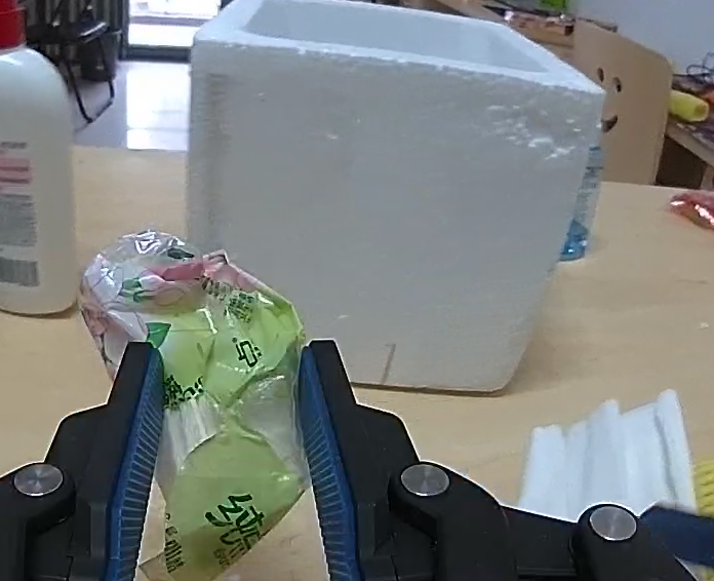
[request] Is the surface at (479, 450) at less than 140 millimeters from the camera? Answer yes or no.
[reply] no
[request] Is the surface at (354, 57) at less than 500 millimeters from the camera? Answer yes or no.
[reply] yes
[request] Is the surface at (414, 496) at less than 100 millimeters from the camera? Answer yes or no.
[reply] yes
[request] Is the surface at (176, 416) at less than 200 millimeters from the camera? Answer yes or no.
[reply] yes
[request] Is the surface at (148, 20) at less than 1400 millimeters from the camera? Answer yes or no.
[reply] no
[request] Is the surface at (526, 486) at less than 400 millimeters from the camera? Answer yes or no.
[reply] yes
